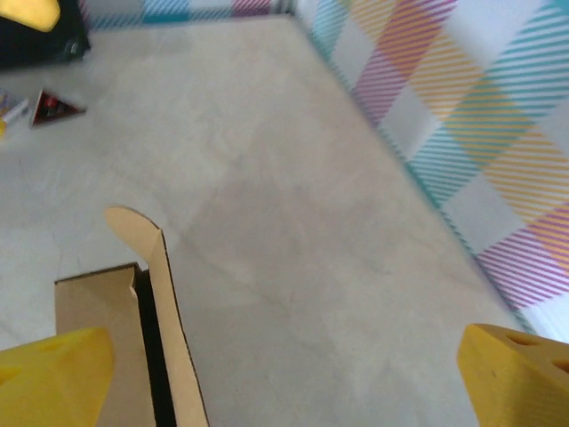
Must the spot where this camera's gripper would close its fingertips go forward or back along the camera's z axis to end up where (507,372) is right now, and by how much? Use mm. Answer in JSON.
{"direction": "back", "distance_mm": 18}

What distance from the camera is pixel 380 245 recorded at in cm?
46.7

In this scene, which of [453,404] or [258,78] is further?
[258,78]

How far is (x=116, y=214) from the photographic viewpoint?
0.220 meters

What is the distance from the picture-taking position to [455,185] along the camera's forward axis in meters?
0.501

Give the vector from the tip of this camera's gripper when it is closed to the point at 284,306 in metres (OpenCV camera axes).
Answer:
(0.004, 0.070, 0.306)

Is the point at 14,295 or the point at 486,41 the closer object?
the point at 14,295

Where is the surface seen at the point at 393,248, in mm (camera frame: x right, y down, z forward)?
(152, 46, 469)

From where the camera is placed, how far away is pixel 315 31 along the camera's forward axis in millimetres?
682

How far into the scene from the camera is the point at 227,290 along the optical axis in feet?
1.293

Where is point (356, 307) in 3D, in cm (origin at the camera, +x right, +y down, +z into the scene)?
(9.1, 11.0, 41.6)

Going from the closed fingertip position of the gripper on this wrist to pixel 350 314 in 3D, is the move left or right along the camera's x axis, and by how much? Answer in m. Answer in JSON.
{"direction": "right", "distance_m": 0.081}

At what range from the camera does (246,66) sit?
0.593m

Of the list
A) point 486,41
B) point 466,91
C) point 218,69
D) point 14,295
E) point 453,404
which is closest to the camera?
point 14,295

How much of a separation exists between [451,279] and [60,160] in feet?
1.727

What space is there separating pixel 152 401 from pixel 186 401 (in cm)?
2.7

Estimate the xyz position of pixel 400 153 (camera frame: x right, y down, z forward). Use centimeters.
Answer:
(19.8, -10.1, 57.6)

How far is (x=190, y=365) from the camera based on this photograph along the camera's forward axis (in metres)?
0.170

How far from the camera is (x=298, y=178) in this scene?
0.494 m

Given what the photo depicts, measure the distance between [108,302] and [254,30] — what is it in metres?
0.591

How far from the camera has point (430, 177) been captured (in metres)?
0.536

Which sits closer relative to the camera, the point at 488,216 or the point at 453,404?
the point at 453,404

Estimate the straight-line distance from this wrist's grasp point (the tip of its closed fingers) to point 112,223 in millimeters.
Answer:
179

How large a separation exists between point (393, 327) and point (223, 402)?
0.209 m

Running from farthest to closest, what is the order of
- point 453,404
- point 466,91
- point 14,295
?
1. point 466,91
2. point 453,404
3. point 14,295

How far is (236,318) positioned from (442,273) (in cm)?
28.0

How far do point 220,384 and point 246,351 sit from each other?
0.041 m
